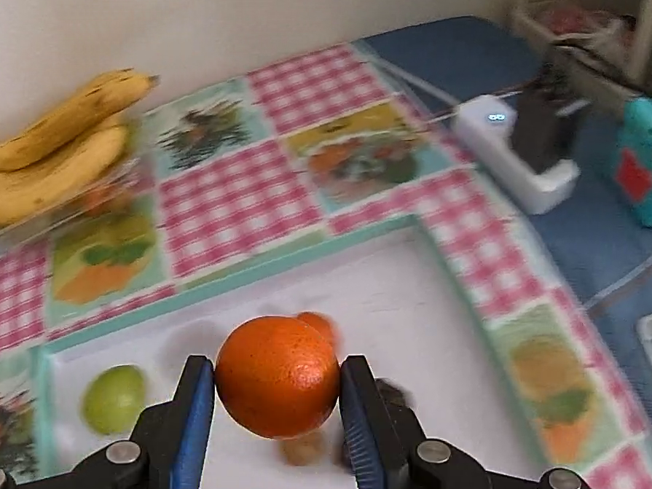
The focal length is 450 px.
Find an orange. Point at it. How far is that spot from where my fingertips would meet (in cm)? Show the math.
Where the fingertips would meet: pixel (275, 377), depth ≈ 12.9 cm
Orange: pixel (275, 376), depth ≈ 10.6 cm
Forward = object depth - fingertip depth = 10.6 - 12.9 = -2.3 cm
Right of the fingertips ≈ 0.0 cm
Down from the fingertips ≈ -0.7 cm
Straight-line distance = √(forward² + right² + down²) = √((-2.3)² + 0.0² + (-0.7)²) = 2.4 cm
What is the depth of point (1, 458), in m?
0.275
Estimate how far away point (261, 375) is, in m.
0.107
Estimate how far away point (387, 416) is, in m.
0.088
